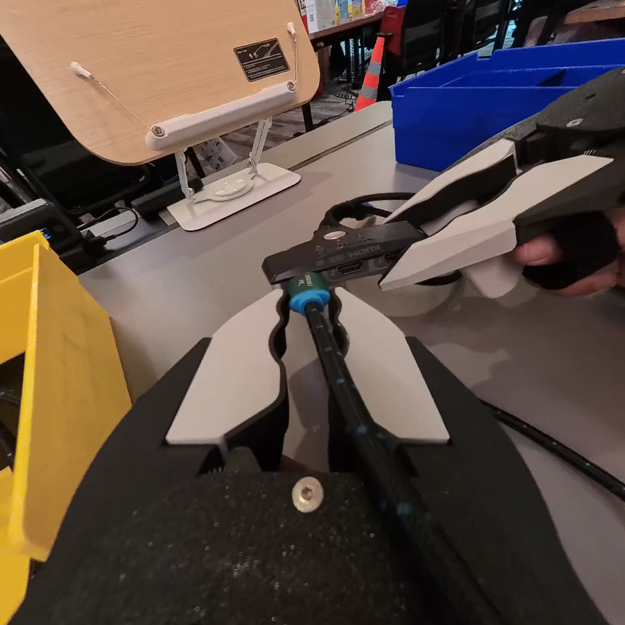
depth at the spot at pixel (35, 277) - 18.3 centimeters
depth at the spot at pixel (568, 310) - 20.7 centimeters
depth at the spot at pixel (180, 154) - 35.8 centimeters
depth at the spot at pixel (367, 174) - 43.9 centimeters
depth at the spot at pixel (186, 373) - 7.9 centimeters
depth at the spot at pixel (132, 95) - 29.9 centimeters
